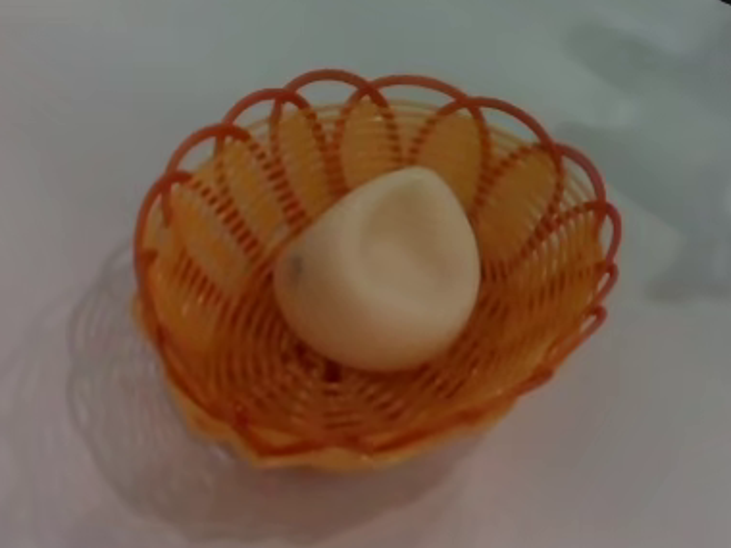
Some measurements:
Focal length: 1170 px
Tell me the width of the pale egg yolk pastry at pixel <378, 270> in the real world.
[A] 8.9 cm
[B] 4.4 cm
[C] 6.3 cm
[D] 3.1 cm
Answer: [C]
